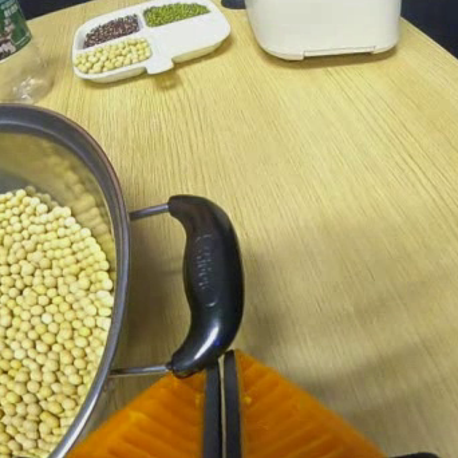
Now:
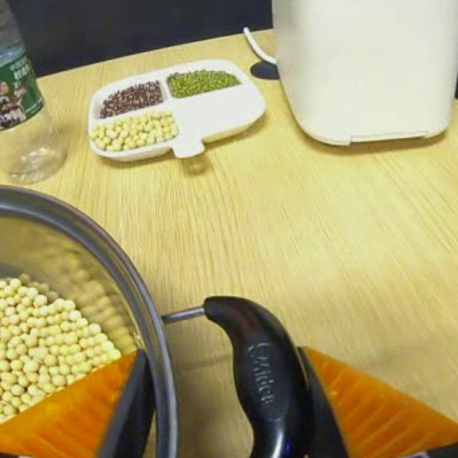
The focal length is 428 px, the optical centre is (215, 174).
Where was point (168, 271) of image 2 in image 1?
[140, 168]
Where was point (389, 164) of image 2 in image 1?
[339, 77]
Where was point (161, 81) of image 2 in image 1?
[138, 14]
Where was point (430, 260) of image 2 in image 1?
[370, 154]
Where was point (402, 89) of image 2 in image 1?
[352, 11]
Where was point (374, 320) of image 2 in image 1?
[317, 201]
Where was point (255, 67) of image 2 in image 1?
out of view
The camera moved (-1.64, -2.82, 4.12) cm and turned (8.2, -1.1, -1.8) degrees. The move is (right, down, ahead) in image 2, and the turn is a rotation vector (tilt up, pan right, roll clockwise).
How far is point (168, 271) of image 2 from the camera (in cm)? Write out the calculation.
Same point in image 1: (140, 168)
Lens distortion: too large to triangulate
Depth by eye ≈ 23.4 cm
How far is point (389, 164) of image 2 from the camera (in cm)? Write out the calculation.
Same point in image 1: (339, 77)
Lens distortion: too large to triangulate
Depth by eye ≈ 28.1 cm
